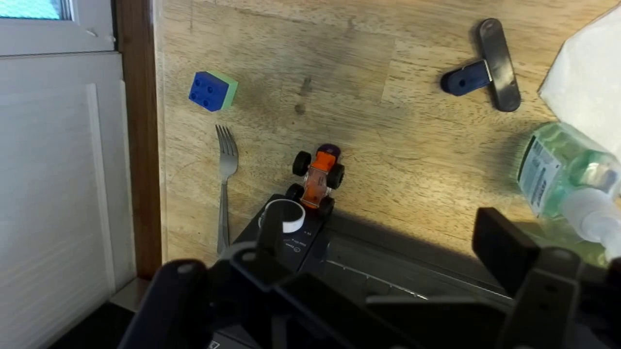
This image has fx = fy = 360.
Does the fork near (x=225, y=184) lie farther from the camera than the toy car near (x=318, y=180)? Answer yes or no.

yes

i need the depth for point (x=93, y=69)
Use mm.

about 1471 mm

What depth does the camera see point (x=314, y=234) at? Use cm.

about 37.7 cm

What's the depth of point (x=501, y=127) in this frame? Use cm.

about 34.4 cm

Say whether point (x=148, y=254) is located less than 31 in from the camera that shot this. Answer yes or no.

no

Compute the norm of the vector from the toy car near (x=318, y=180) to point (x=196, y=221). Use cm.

about 22.0 cm

